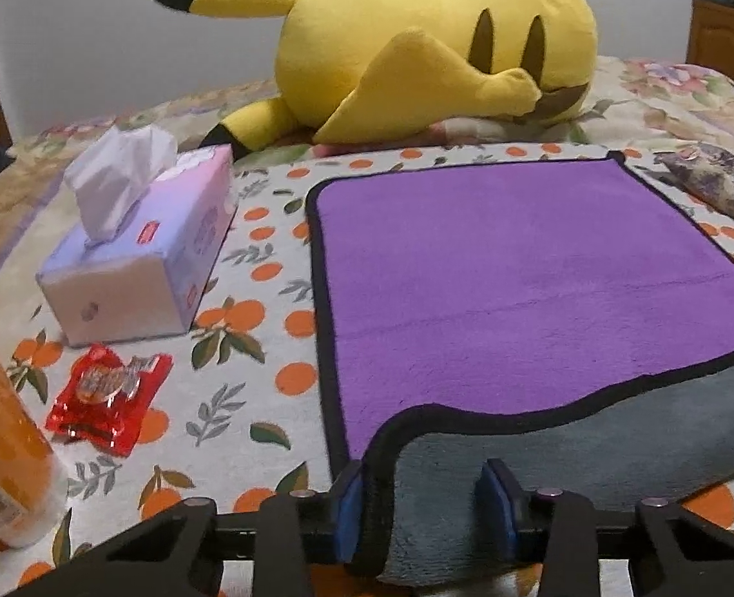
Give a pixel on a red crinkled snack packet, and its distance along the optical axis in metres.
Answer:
(109,394), 0.211 metres

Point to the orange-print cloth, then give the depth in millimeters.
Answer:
(270,275), 300 millimeters

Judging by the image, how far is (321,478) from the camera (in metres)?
0.183

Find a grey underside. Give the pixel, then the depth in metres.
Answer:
[575,456], 0.153 metres

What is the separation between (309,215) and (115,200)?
5.83 inches

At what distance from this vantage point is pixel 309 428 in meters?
0.204

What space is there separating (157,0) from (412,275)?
1.504 ft

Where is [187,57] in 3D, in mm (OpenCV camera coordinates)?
(-612, -812, 1375)

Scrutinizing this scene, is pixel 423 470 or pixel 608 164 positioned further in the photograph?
pixel 608 164

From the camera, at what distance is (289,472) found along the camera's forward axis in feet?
0.611

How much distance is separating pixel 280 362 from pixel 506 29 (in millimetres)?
449

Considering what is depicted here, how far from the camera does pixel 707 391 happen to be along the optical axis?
0.175 m

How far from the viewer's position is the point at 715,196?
34.7 cm

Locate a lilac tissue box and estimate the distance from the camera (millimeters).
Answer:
[148,256], 232 millimeters

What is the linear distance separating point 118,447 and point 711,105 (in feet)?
3.317

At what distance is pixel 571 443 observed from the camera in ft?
0.519

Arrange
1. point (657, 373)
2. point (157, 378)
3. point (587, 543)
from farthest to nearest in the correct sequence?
point (157, 378), point (657, 373), point (587, 543)

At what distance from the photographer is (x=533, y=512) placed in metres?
0.094

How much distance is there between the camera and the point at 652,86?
73.6cm

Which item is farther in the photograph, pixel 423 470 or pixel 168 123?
pixel 168 123

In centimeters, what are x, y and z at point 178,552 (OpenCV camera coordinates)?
(-3.5, 4.3, 7.2)
